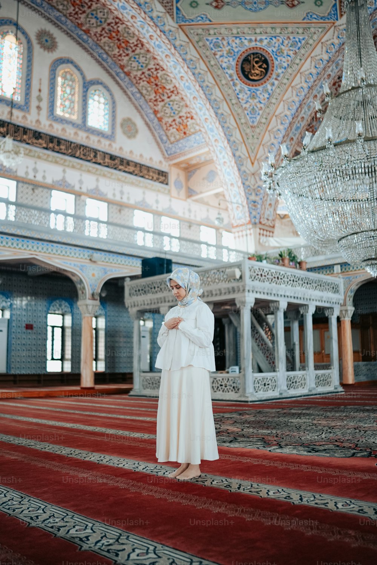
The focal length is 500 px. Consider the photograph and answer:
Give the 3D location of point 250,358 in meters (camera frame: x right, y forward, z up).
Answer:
(0.88, 7.10, -1.08)

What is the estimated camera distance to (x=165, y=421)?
8.02 feet

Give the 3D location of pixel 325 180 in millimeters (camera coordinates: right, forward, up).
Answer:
(1613, 5871, 1205)

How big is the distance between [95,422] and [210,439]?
264cm

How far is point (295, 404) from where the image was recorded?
6621 mm

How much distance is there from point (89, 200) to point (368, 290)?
7.30 m

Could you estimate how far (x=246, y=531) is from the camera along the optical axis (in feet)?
5.24

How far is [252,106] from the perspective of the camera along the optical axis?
1080 cm

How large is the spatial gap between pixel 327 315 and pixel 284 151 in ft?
12.5

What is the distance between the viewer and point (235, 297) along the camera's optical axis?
7184 millimetres

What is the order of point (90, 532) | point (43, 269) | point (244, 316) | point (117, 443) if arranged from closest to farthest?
1. point (90, 532)
2. point (117, 443)
3. point (244, 316)
4. point (43, 269)

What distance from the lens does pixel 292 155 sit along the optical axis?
1167cm

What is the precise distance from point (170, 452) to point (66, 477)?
1.71 ft

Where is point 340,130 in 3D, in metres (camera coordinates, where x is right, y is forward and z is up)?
(2.05, 6.72, 2.05)

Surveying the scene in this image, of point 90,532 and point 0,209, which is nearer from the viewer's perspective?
point 90,532

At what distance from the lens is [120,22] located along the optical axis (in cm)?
1138

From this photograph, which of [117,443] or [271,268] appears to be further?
[271,268]

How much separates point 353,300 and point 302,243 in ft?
8.42

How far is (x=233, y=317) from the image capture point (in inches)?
345

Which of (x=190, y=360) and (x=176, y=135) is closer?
(x=190, y=360)

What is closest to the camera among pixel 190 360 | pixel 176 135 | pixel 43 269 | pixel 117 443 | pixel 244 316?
pixel 190 360

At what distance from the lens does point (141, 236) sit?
10.9 m

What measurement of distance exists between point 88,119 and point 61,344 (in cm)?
539
